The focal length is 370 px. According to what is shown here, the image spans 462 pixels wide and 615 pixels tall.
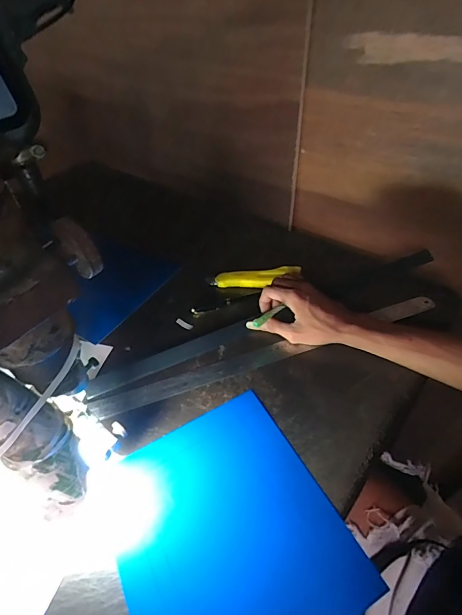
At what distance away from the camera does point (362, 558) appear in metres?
0.344

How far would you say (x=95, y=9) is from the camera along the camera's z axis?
1034 mm

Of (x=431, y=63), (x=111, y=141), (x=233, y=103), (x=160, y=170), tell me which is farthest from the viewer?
(x=111, y=141)

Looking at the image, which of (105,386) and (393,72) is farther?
(393,72)

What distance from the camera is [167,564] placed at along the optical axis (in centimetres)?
35.3

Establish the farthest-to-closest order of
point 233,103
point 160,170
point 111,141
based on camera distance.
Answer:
point 111,141
point 160,170
point 233,103

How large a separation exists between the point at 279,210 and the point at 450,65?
45.1cm

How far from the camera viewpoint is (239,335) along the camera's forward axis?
21.52 inches

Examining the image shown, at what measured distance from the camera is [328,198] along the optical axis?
34.64 inches

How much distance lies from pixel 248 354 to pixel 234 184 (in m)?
0.587

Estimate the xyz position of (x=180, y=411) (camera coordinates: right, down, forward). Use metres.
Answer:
(-0.063, 0.130, 0.467)

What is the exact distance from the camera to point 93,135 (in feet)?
4.770

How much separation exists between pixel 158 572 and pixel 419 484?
1.344 feet

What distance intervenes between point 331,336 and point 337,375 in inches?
2.03

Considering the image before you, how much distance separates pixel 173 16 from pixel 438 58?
0.624m

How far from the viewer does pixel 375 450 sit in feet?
1.368

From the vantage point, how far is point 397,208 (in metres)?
0.771

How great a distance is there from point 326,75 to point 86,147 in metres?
1.090

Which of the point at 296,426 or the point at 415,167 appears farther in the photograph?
the point at 415,167

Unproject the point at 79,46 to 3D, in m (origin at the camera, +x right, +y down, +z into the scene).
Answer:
(-0.473, -0.814, 1.166)

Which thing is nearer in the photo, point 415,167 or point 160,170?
point 415,167

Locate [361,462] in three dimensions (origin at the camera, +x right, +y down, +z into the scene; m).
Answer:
(0.142, 0.169, 0.406)

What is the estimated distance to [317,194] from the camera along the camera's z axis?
89.4 centimetres
